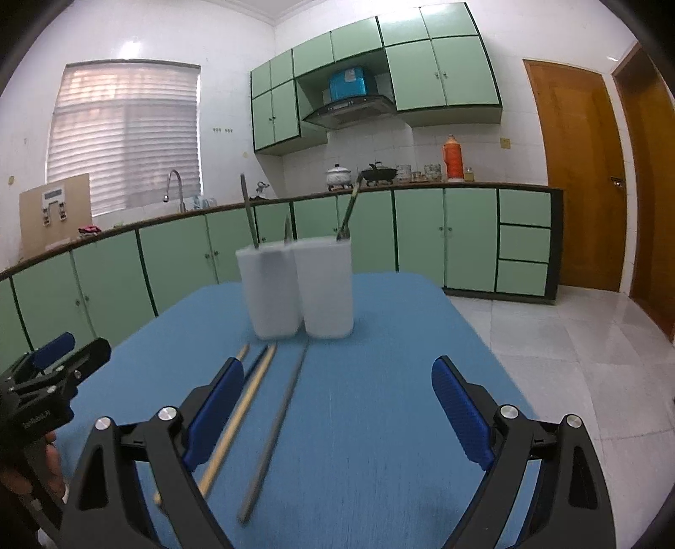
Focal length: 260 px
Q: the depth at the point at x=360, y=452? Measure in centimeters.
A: ~16.5 centimeters
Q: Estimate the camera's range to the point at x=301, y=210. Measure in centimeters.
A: ~222.2 centimeters
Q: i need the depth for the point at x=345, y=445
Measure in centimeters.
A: ~17.2 centimeters
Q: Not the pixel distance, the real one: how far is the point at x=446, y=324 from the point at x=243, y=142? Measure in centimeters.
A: ~276.3 centimeters
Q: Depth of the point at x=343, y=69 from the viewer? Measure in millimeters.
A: ~1771 millimeters
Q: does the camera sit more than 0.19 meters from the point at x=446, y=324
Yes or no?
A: yes
